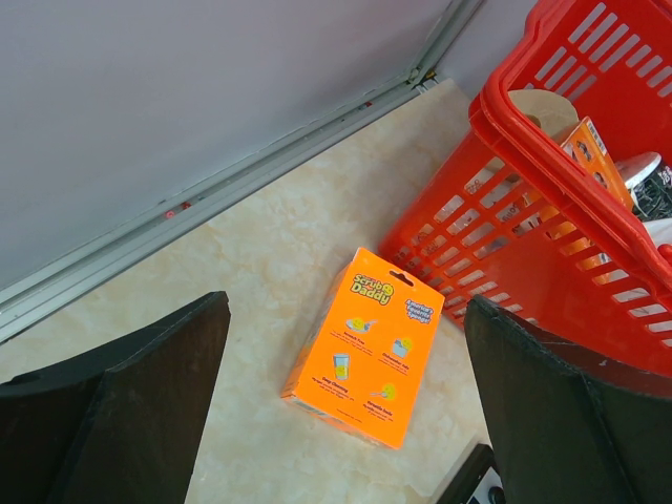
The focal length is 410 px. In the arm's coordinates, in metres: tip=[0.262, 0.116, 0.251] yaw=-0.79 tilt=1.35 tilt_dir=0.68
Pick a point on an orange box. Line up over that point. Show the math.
Orange box: pixel (355, 377)
Spot straight below the gripper: (236, 388)
Error right in the picture ~ 0.089 m
Error up in the picture ~ 0.009 m
Picture right, in the arm's axes = (cos(yaw), sin(yaw)) = (cos(-0.79), sin(-0.79)) = (0.704, -0.710)
Picture up, in the arm's axes = (-sin(yaw), cos(yaw)) = (0.710, 0.704)
Move = error right * picture right + error up * picture up = 0.089 * (0.704, -0.710) + 0.009 * (0.710, 0.704) = (0.069, -0.057) m
Target = tip + move = (0.262, 0.116) + (0.069, -0.057) = (0.331, 0.059) m
Distance to move = sqrt(0.069**2 + (-0.057)**2) = 0.089 m
Lined up before the move (within 0.02 m)? 0.089 >= 0.02, so no
